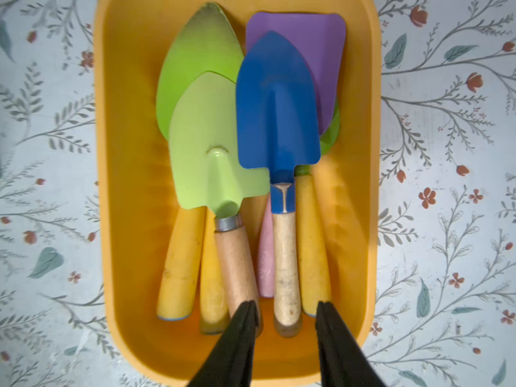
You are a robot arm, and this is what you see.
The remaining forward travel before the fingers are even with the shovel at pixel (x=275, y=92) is 10.0 centimeters.
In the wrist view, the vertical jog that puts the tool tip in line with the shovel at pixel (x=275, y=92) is 7.7 centimeters up.
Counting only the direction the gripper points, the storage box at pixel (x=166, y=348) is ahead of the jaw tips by 2.4 centimeters.
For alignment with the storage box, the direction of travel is left.
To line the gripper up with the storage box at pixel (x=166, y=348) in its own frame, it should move 8.4 centimeters to the left and 6.9 centimeters down.
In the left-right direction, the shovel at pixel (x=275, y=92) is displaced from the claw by 1.0 centimeters to the left.
